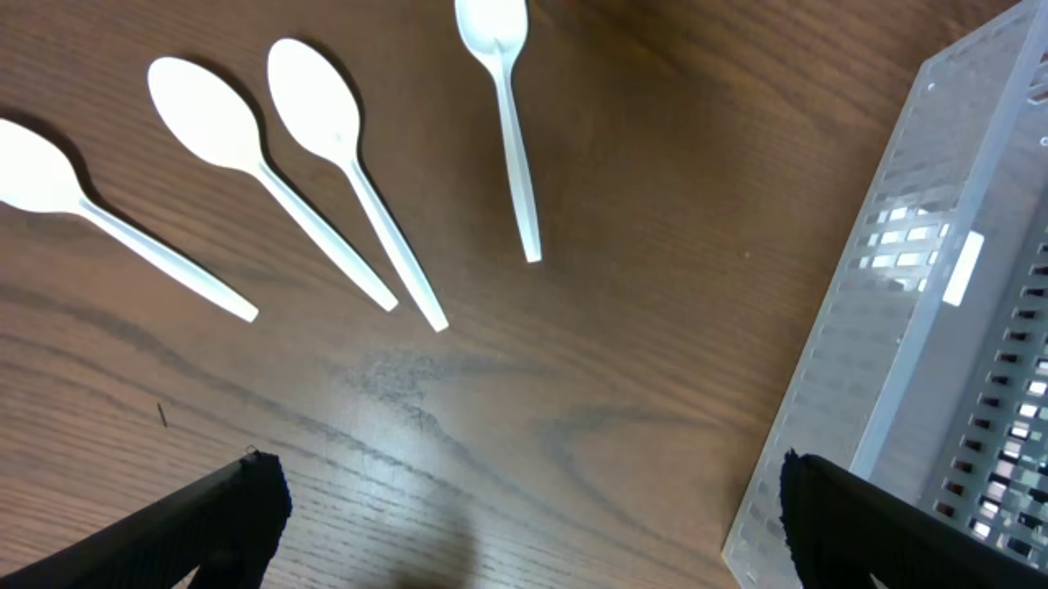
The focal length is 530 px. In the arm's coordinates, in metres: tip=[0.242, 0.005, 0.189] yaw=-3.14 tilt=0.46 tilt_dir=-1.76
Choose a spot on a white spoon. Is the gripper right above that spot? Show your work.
White spoon: at (315, 100)
Going straight down, the gripper lands at: (491, 353)
Gap right in the picture ~ -0.095 m
Gap up in the picture ~ 0.132 m
Picture right, in the arm's axes = (cos(yaw), sin(yaw)) = (cos(-3.14), sin(-3.14)) = (-1.000, -0.002)
Picture up, in the arm's axes = (-sin(yaw), cos(yaw)) = (0.002, -1.000)
Move = gap right * picture right + gap up * picture up = -0.095 * (-1.000, -0.002) + 0.132 * (0.002, -1.000) = (0.095, -0.132) m
New position = tip + move = (0.242, 0.005) + (0.095, -0.132) = (0.337, -0.127) m
Distance to move = sqrt(0.095**2 + (-0.132)**2) = 0.163 m
Lined up (within 0.02 m)? 0.163 >= 0.02, so no
